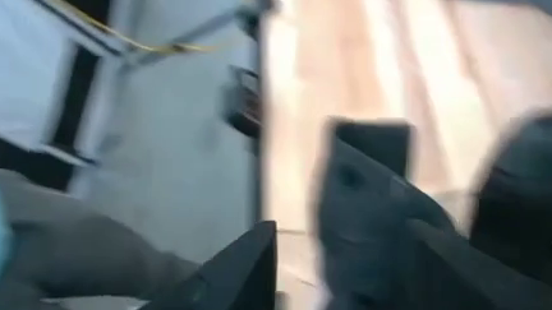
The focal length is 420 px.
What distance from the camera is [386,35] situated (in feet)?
1.50

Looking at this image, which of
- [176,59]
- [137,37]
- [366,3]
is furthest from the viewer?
[137,37]

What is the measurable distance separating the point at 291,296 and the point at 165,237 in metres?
1.47

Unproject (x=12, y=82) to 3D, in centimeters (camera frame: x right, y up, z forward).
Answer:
(-130.5, 36.0, 209.6)

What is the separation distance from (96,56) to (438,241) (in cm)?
286.6

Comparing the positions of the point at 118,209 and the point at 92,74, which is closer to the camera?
the point at 118,209

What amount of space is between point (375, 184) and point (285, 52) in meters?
0.43

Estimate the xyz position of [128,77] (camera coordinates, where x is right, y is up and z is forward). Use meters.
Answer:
(-0.911, 0.483, 2.605)

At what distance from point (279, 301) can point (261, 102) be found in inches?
9.43

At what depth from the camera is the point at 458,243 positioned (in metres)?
0.09

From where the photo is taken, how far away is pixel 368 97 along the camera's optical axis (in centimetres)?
43.0

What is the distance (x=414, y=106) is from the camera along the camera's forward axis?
39.3 cm

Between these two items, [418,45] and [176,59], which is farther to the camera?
[176,59]

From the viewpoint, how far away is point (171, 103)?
2.20m

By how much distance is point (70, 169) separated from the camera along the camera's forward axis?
2.21m

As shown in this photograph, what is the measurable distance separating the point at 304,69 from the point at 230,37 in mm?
1774

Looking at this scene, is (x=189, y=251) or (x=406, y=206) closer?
(x=406, y=206)

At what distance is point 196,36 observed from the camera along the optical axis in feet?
7.81

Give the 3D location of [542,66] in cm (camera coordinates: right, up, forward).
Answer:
(22.9, 7.6, 34.0)

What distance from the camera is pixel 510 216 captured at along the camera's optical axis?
16.8 centimetres

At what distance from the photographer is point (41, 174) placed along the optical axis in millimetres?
2075

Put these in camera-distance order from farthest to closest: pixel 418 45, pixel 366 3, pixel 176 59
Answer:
1. pixel 176 59
2. pixel 366 3
3. pixel 418 45

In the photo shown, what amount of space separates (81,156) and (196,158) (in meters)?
0.81
